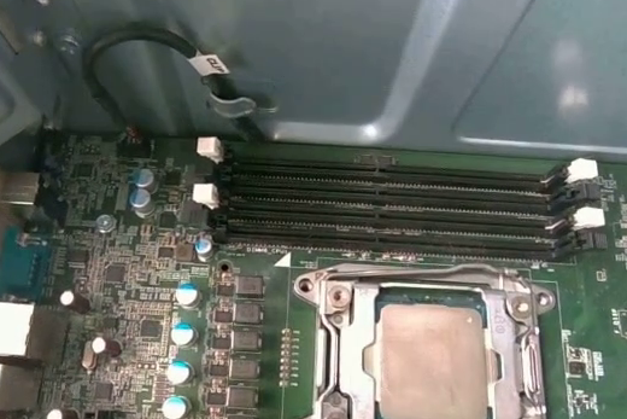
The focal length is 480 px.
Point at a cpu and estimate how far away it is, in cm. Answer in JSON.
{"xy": [433, 364], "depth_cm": 17.3}
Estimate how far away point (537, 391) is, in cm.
17.2
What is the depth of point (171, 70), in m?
0.168
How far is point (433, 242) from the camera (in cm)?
19.2
